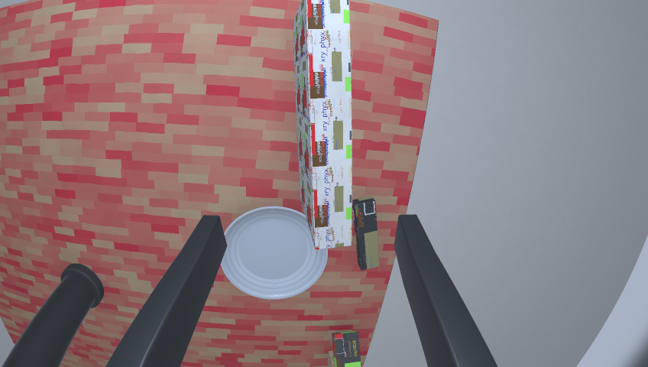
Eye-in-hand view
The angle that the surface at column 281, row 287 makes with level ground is 27°.
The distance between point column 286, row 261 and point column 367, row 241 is 5.2 in.
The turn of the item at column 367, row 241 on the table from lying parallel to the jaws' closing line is 83°.
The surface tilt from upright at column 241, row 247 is 87°.
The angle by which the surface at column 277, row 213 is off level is 27°.
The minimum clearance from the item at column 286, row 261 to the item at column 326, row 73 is 0.5 in.
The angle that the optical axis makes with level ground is 69°.
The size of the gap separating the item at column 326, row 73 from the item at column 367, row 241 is 1.5 in.
